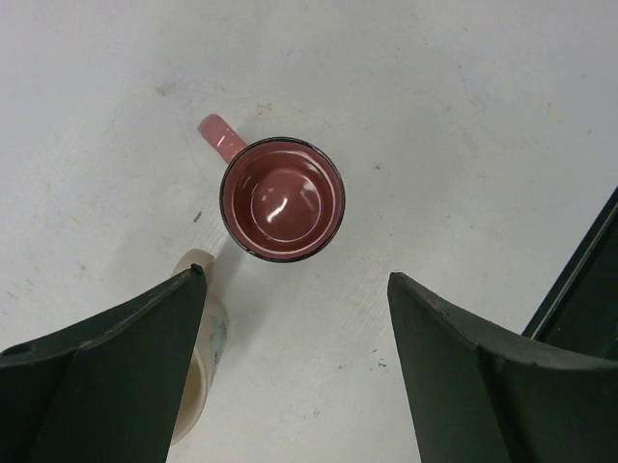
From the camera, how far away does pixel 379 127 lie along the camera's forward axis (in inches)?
14.86

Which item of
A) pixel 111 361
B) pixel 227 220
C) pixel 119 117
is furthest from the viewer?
pixel 119 117

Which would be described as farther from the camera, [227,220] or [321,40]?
[321,40]

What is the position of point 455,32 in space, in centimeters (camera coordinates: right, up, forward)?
(14.9, 20.4, 37.7)

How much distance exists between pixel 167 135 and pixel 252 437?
12.39 inches

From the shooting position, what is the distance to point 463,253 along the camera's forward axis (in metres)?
0.39

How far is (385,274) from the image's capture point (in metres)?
0.38

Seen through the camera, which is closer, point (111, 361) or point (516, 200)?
point (111, 361)

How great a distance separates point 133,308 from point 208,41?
0.34 metres

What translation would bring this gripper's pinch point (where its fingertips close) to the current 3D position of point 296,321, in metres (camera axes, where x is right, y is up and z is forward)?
(-0.005, -0.069, 0.232)

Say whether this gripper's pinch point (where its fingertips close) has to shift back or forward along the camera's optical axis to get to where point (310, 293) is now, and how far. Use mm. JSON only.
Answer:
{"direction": "forward", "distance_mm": 231}

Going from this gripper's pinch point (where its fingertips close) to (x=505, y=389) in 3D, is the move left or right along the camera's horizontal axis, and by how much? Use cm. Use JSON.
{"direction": "right", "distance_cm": 3.7}

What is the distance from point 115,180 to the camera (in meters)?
0.37

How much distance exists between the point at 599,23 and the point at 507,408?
482mm

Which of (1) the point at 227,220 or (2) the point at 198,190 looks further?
(2) the point at 198,190

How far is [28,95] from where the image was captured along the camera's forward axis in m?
0.36

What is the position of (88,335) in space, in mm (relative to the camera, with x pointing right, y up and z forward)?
(-49, -22, 84)

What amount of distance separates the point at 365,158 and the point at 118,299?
282 mm

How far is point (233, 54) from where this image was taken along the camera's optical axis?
37.0cm

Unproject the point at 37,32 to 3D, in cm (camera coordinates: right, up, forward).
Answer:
(-26.0, 19.6, 36.2)

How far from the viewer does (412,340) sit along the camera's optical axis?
115 mm

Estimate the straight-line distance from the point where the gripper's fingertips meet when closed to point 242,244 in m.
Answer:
0.12

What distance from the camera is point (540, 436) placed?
0.186ft

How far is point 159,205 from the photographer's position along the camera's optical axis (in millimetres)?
373

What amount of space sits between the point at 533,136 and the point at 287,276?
28.8 centimetres

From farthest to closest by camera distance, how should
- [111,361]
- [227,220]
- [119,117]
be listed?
[119,117]
[227,220]
[111,361]

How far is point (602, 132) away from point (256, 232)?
0.37 metres
